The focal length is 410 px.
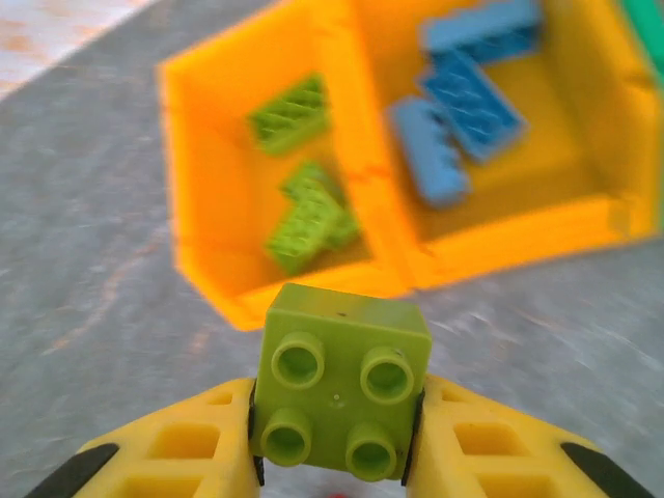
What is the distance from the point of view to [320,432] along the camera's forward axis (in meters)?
0.082

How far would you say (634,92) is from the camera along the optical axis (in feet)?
0.528

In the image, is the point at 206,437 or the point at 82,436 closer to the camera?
the point at 206,437

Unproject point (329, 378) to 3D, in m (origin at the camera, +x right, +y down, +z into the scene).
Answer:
(-0.001, 0.026, 0.080)

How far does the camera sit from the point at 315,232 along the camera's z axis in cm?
26.6

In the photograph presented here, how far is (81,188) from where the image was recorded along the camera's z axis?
15.88 inches

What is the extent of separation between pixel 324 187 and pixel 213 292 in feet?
0.327

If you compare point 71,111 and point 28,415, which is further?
point 71,111

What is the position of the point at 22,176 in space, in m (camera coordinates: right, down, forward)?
(-0.348, -0.076, 0.445)

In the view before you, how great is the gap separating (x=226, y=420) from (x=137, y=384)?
1.037 feet

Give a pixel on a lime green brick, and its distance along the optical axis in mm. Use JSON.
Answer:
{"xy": [342, 354], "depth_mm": 80}

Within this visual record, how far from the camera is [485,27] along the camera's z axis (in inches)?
9.20

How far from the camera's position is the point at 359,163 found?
20.1cm

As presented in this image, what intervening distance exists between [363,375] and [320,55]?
19.6cm

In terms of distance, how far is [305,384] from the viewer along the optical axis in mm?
77

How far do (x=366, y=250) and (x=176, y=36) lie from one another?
28.9 centimetres

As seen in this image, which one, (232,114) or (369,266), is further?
(232,114)

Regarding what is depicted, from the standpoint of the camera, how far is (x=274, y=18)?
0.240m
